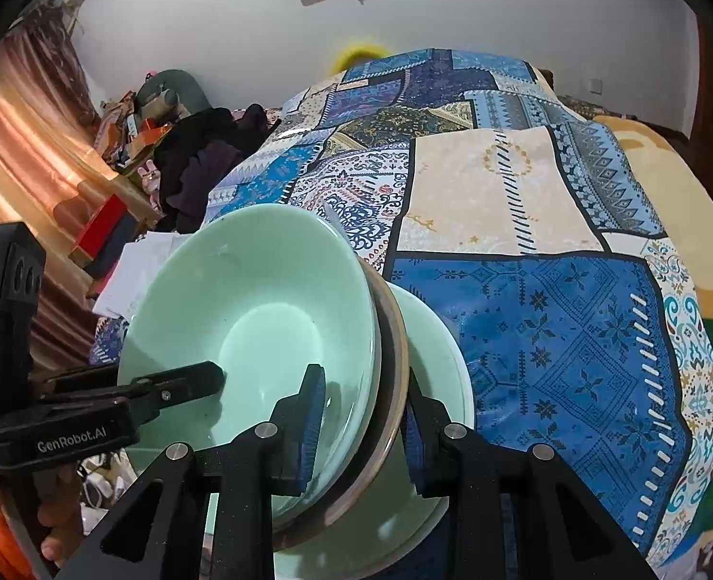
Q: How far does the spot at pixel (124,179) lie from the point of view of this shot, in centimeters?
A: 123.4 cm
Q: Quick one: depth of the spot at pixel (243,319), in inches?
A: 6.4 in
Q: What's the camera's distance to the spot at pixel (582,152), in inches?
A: 9.0 in
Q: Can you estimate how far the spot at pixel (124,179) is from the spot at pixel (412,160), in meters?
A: 1.757 m
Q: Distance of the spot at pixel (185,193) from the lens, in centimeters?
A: 60.5 cm
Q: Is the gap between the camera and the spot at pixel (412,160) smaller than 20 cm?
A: nope
